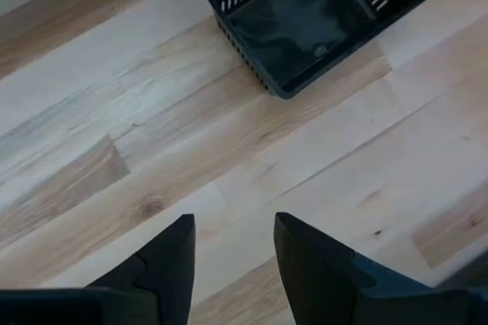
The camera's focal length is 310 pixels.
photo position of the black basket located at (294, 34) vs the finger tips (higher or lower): higher
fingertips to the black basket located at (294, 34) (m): 0.248
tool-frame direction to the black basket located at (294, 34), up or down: up
